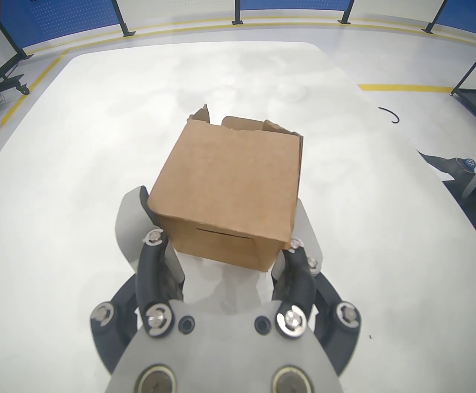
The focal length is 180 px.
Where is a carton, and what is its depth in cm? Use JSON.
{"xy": [231, 179], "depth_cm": 10.4}
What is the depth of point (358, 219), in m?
0.18
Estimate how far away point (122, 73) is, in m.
0.34
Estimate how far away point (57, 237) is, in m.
0.17
